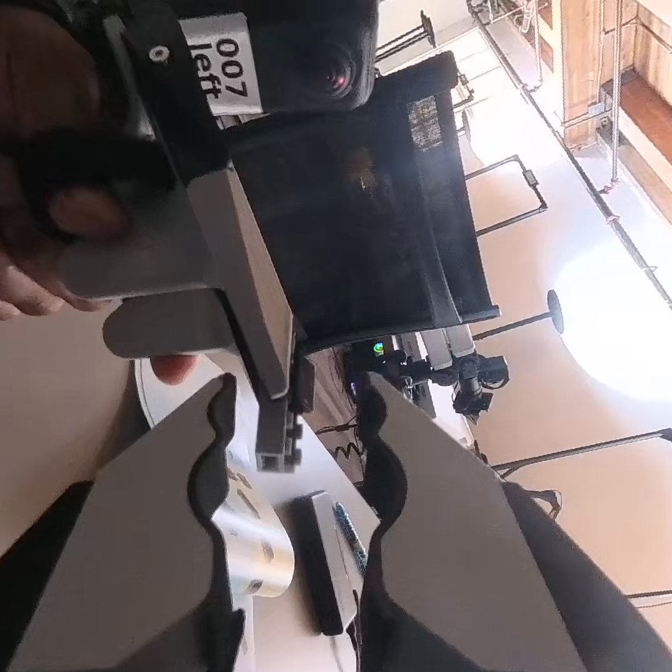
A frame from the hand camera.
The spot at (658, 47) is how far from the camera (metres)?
It's about 5.33 m away.
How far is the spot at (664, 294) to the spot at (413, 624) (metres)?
Estimated: 5.26 m.
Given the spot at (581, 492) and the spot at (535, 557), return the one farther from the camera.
My answer is the spot at (581, 492).
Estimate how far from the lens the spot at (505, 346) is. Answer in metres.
The depth is 4.77 m.
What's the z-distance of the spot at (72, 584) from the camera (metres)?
That's 0.07 m.
